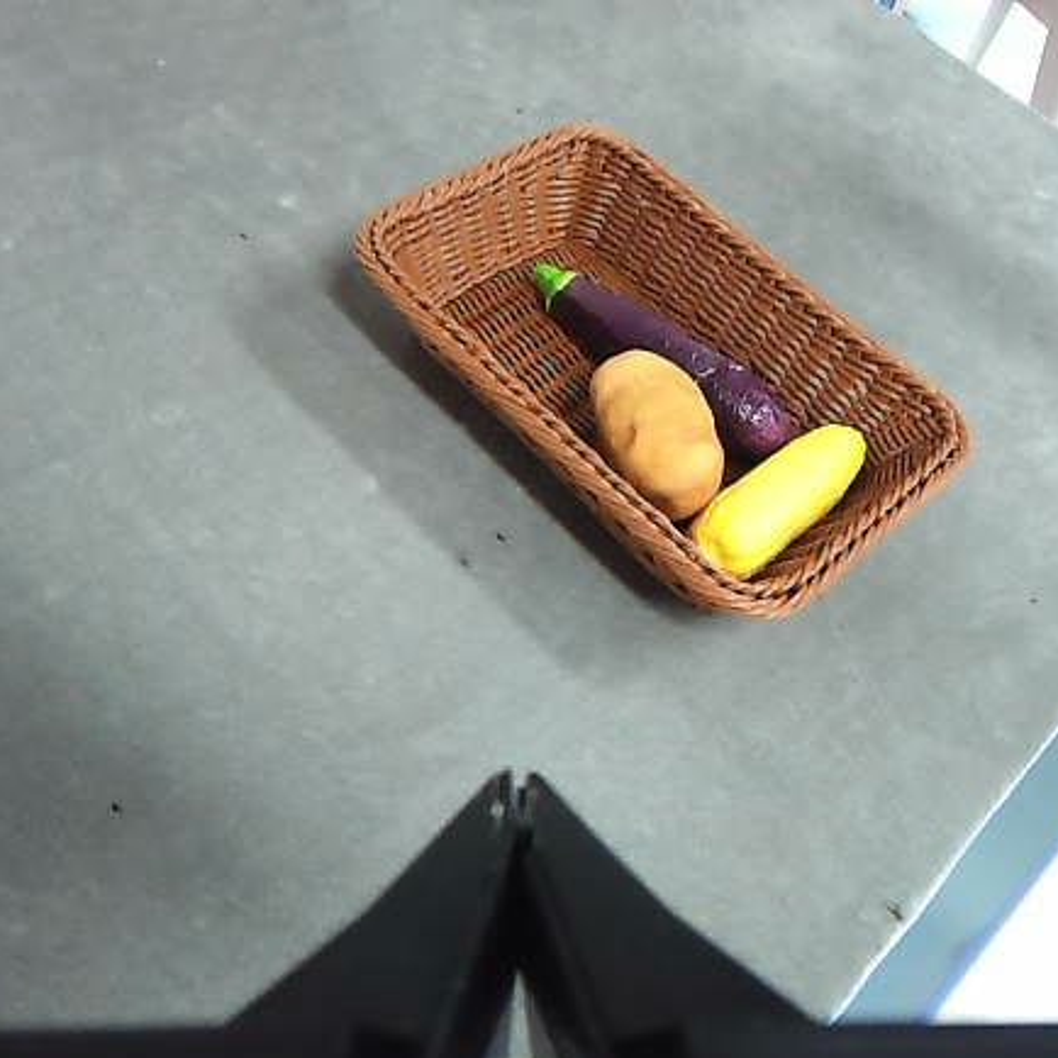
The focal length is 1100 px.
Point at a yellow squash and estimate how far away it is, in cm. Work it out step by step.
Location: (776, 500)
Opposite edges: (758, 466), (810, 528)
Size in pixels = √((810 - 758)² + (528 - 466)²) = 81 px
Physical size ≈ 3.9 cm
Depth = focal length × physical size / size in pixels = 1100 × 3.9 / 81 = 53.0 cm
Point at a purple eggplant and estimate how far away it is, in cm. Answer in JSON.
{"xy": [674, 349], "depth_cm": 58.7}
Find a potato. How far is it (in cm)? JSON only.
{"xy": [656, 430], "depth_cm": 53.0}
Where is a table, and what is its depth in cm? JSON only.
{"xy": [84, 535], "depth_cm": 50.7}
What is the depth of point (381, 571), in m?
0.524
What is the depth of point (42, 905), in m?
0.419
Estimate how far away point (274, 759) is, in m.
0.466
